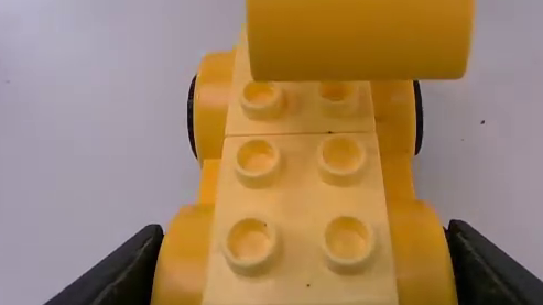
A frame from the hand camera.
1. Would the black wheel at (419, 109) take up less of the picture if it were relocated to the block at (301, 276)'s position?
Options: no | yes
no
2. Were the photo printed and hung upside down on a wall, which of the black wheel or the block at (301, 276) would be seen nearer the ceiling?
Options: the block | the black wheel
the block
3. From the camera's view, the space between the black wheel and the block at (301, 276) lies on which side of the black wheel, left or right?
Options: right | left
left
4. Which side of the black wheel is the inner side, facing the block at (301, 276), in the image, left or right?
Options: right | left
left
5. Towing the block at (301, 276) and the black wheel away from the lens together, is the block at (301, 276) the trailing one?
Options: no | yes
yes
